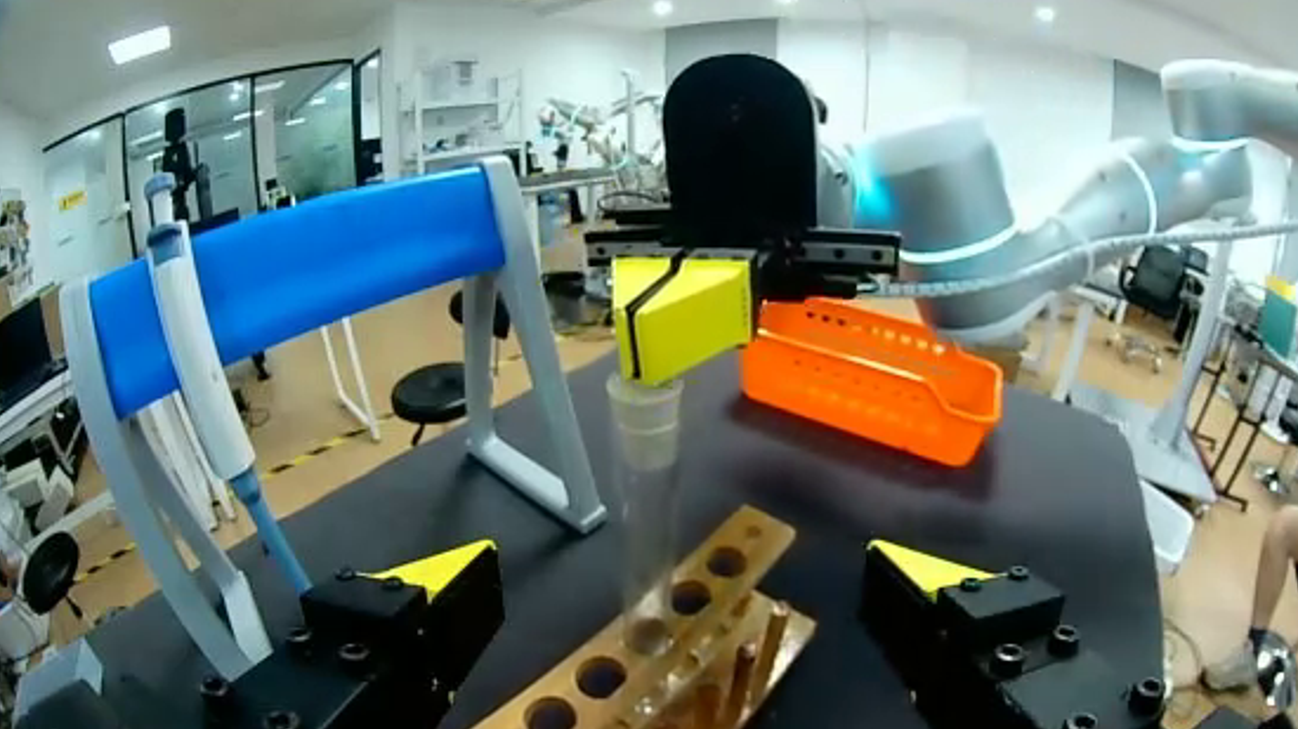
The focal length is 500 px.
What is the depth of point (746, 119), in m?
0.188
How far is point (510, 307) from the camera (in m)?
0.319
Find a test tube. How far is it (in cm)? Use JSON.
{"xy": [645, 411], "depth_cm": 13.1}
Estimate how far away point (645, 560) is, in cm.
16.2
